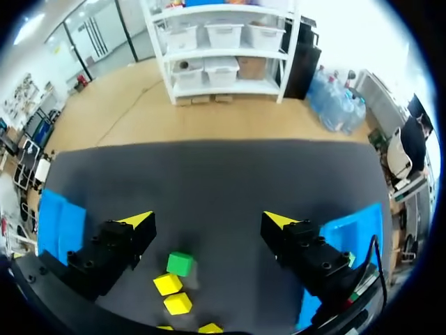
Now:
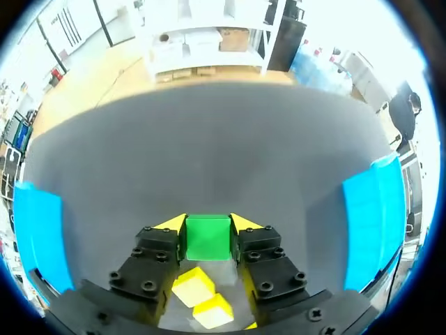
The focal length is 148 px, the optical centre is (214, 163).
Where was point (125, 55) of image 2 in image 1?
[148, 73]
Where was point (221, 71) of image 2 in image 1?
[238, 99]
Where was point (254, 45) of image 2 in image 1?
[271, 72]
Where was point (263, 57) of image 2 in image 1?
[279, 85]
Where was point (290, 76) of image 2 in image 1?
[306, 104]
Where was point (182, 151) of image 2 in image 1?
[176, 197]
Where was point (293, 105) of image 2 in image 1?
[271, 162]
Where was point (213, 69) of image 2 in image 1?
[230, 96]
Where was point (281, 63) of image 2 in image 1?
[297, 91]
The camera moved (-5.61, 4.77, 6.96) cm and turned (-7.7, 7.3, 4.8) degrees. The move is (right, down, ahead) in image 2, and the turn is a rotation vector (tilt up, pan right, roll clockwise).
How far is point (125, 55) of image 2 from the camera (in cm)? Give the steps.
Same point in image 1: (148, 73)
Lens distortion: too large to triangulate
Estimated depth ≈ 142.9 cm
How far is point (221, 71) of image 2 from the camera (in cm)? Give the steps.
Same point in image 1: (238, 99)
Lens distortion: too large to triangulate
Estimated depth ≈ 122.3 cm
